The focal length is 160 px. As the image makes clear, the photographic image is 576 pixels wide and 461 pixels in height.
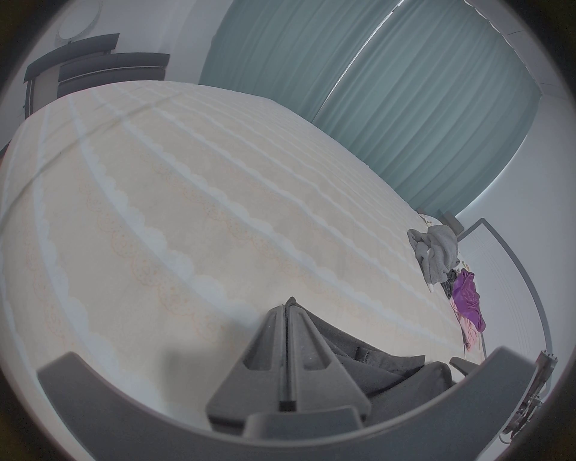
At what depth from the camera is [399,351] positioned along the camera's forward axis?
5.24 inches

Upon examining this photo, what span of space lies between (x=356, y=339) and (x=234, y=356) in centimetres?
10.6

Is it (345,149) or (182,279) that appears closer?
(182,279)

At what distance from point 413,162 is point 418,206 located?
0.447 meters

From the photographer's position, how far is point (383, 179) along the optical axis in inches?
49.93

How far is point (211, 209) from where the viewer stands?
13.7 cm

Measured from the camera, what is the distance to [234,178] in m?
0.180

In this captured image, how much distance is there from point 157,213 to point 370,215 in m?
0.376

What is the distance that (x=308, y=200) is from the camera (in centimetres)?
23.0

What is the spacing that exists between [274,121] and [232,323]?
0.579m

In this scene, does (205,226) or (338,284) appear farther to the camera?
(338,284)

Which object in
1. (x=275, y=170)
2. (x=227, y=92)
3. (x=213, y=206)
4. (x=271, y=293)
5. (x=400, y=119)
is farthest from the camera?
(x=400, y=119)

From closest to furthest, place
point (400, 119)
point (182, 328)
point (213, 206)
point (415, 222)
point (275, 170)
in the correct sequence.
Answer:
point (182, 328) < point (213, 206) < point (275, 170) < point (415, 222) < point (400, 119)

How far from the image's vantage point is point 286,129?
1.511 ft

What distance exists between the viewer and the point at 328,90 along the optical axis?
102.8cm

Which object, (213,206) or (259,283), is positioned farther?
(213,206)

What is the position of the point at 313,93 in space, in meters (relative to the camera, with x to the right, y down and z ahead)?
(0.227, -1.215, 1.087)

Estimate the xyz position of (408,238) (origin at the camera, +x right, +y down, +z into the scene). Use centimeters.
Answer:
(37.5, 2.3, 40.8)

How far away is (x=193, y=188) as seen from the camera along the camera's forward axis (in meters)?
0.141

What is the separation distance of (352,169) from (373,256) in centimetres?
46.9

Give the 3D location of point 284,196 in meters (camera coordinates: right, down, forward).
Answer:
(-0.004, -0.046, 0.206)

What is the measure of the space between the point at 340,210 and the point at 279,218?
139 mm

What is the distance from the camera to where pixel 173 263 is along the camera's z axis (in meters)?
0.093
